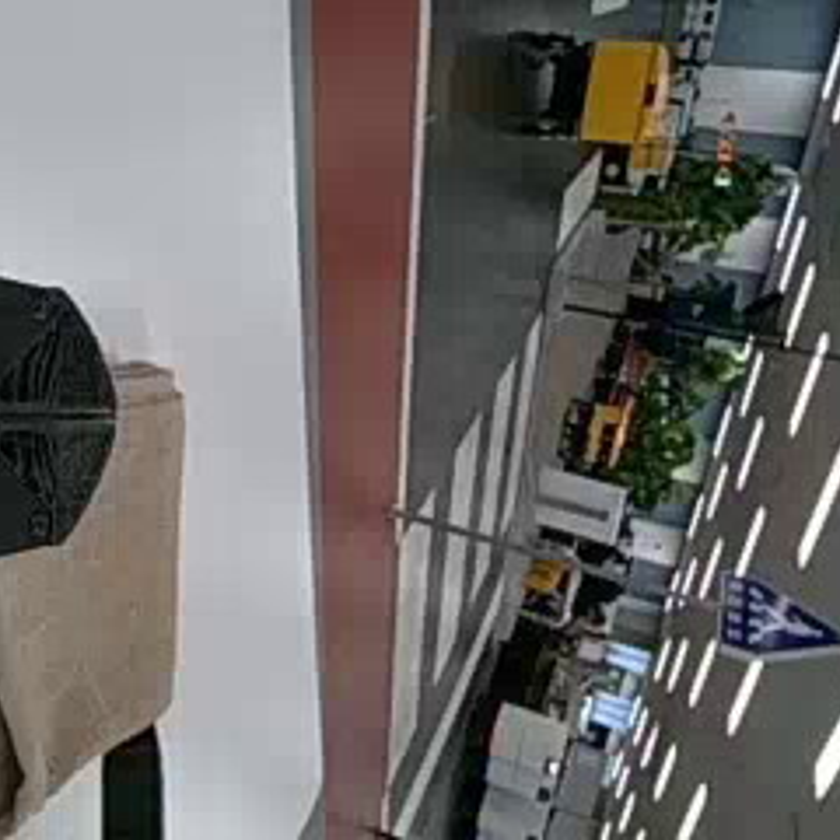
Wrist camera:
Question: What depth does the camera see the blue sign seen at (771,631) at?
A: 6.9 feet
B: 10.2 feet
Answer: B

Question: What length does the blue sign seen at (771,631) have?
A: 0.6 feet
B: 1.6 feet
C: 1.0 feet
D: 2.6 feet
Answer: B

